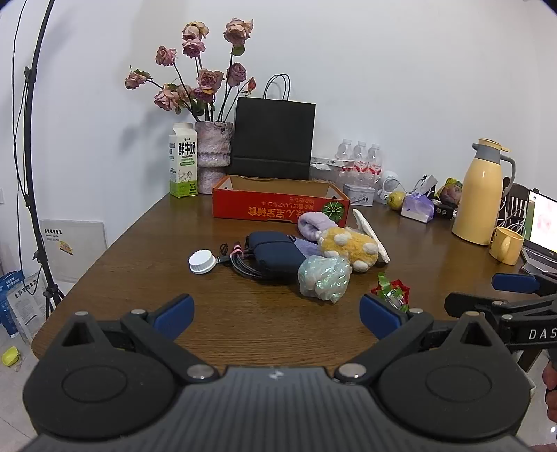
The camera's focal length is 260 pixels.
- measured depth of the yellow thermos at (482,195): 0.563 m.
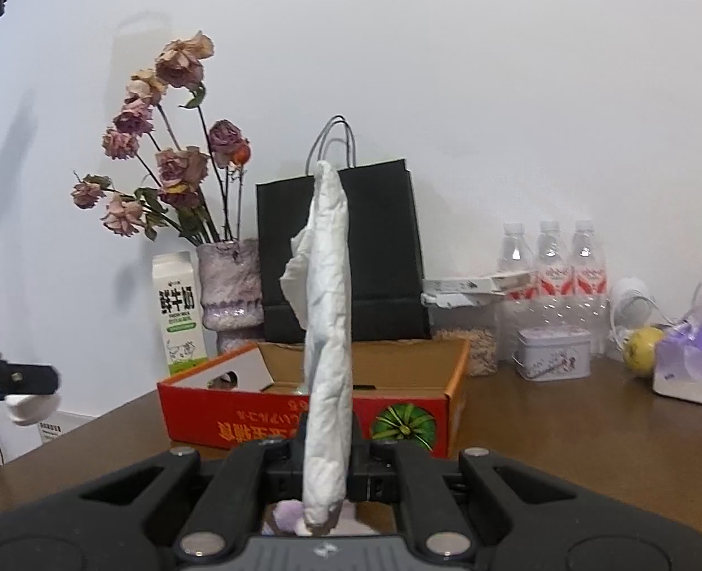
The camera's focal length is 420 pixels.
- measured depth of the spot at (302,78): 0.722 m.
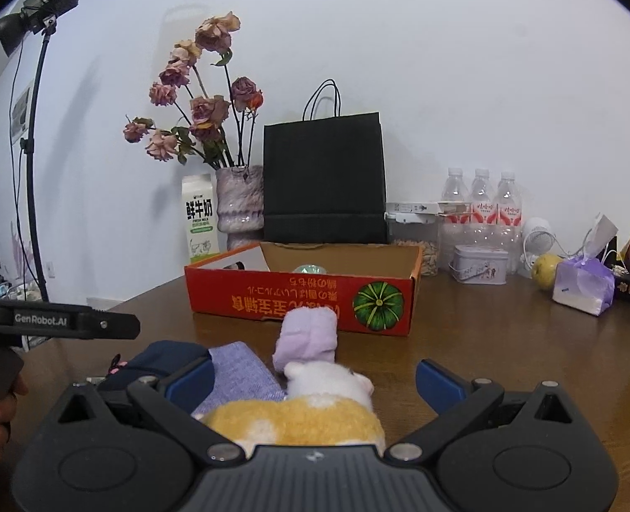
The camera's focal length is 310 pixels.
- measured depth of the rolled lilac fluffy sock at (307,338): 0.256 m.
